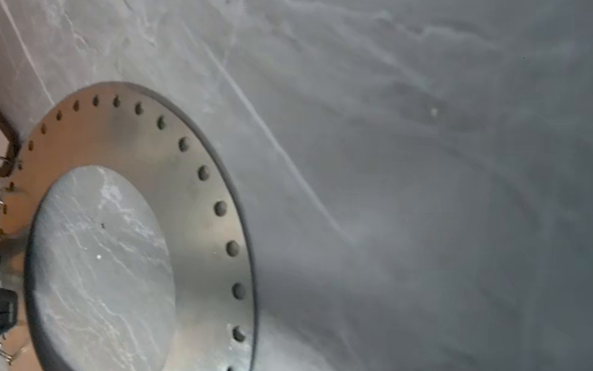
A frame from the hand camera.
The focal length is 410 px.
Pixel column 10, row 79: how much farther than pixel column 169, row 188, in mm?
around 39 mm
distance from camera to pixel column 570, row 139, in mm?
around 94 mm
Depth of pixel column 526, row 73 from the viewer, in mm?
around 96 mm
